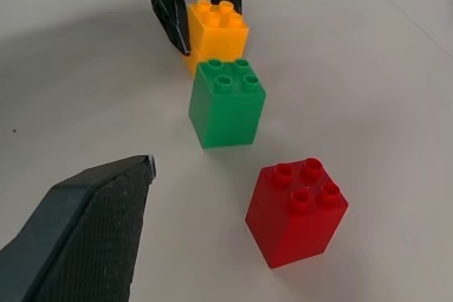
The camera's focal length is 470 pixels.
will need to grip the red cube, how wide is it
[meters] roughly 0.049 m
